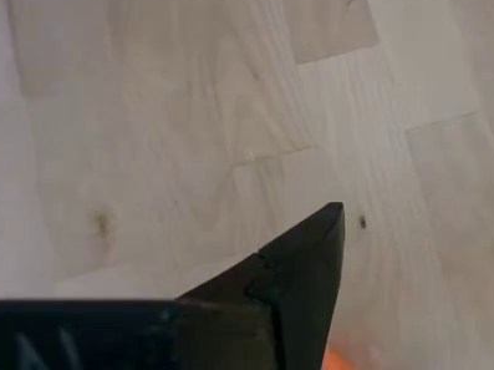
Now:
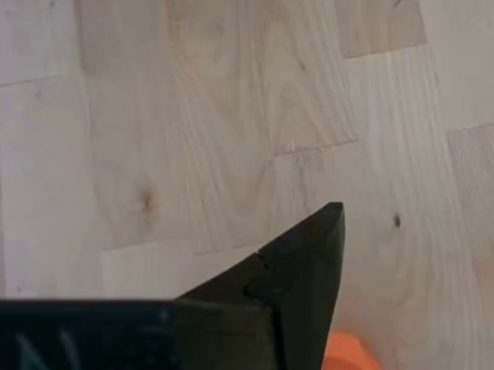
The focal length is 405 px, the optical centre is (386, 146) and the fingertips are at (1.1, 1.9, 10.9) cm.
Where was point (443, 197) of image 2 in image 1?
[405, 196]
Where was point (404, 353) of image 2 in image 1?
[377, 353]
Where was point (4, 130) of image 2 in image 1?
out of view
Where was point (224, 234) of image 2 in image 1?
[186, 252]
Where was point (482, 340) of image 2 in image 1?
[454, 338]
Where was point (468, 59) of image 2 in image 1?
[421, 56]
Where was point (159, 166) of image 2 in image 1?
[113, 187]
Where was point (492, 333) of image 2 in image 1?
[463, 328]
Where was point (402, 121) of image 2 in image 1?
[360, 123]
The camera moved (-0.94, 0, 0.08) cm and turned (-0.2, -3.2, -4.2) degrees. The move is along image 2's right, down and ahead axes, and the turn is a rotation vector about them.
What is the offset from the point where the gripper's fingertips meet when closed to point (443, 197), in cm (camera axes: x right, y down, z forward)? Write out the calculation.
In image 1: (405, 196)
Lens distortion: small
Without the rotation = (405, 196) rotated by (0.2, 3.2, 4.2) degrees = (424, 197)
Parallax in x = 424 - 443 = -19 px
Pixels from centre = 424 - 386 = 38 px
Depth = (focal length · move right - pixels from centre · move ahead) / parallax = (405 · (-0.94) - 38 · 0.08) / (-19) = (-380.7 - 3.04) / (-19) = -383.74 / (-19) = 20.2 cm
Right of the camera = (x - centre x) · depth / focal length = (443 - 386) · 20.2 / 405 = 2.8 cm
Down from the camera = (y - centre y) · depth / focal length = (197 - 146) · 20.2 / 405 = 2.5 cm
Offset = (right, down, depth) - fingertips = (2.8, 2.5, 20.2) - (1.1, 1.9, 10.9) = (1.7, 0.6, 9.3) cm
Between the fingers? no
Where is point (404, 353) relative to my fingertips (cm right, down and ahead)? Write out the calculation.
In image 1: (377, 353)
Lens distortion: small
Without the rotation = (377, 353) rotated by (0.2, 3.2, 4.2) degrees = (385, 351)
Parallax in x = 385 - 404 = -19 px
Pixels from centre = 385 - 386 = -1 px
Depth = (focal length · move right - pixels from centre · move ahead) / parallax = (405 · (-0.94) - (-1) · 0.08) / (-19) = (-380.7 - (-0.08)) / (-19) = -380.62 / (-19) = 20.0 cm
Right of the camera = (x - centre x) · depth / focal length = (404 - 386) · 20.0 / 405 = 0.9 cm
Down from the camera = (y - centre y) · depth / focal length = (353 - 146) · 20.0 / 405 = 10.2 cm
Offset = (right, down, depth) - fingertips = (0.9, 10.2, 20.0) - (1.1, 1.9, 10.9) = (-0.2, 8.3, 9.1) cm
Between the fingers? no
